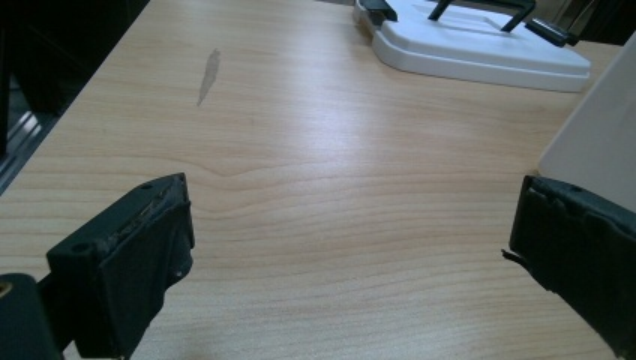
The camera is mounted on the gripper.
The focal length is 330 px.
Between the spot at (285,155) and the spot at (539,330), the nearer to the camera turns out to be the spot at (539,330).
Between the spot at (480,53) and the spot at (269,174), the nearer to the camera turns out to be the spot at (269,174).
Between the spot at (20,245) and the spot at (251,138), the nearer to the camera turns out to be the spot at (20,245).
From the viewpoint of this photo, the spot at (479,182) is 9 inches away.
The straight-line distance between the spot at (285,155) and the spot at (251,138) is 1 inch.
